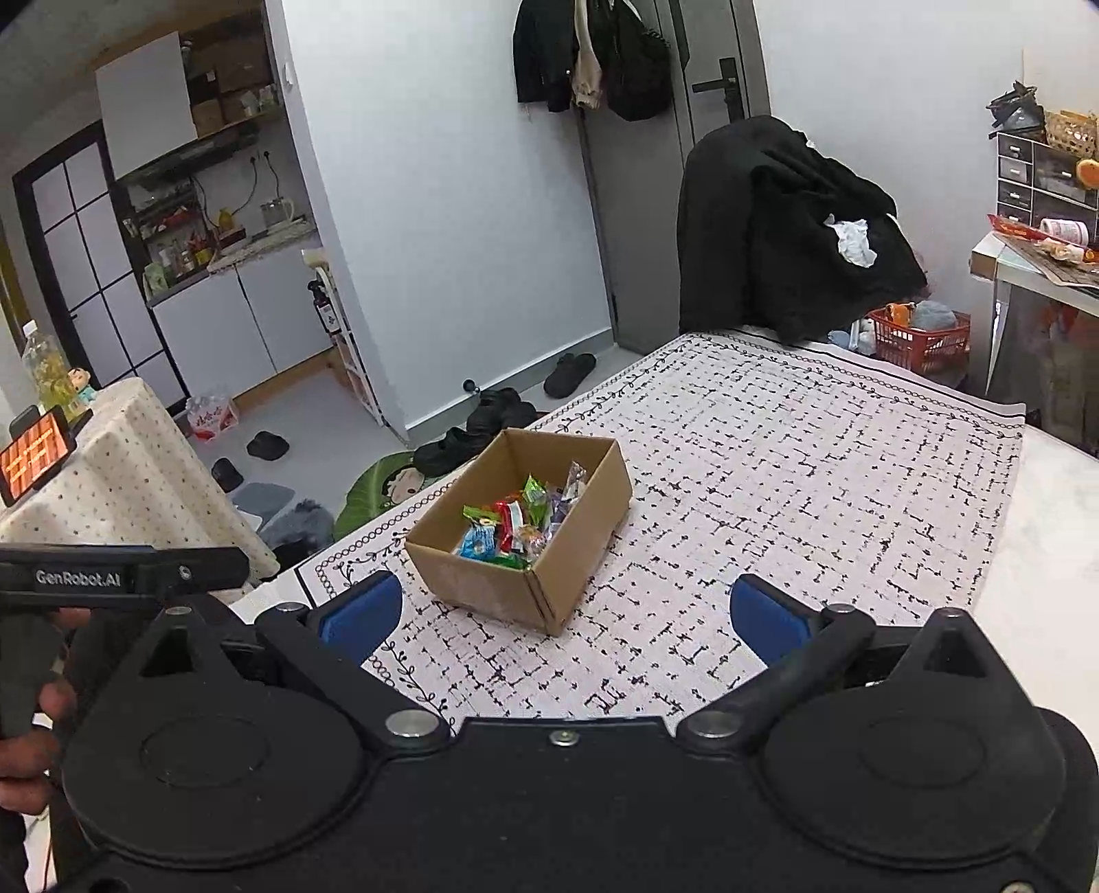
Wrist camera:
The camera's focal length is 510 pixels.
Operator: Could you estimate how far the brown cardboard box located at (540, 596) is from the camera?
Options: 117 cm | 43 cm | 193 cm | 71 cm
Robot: 43 cm
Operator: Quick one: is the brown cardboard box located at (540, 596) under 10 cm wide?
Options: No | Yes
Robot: No
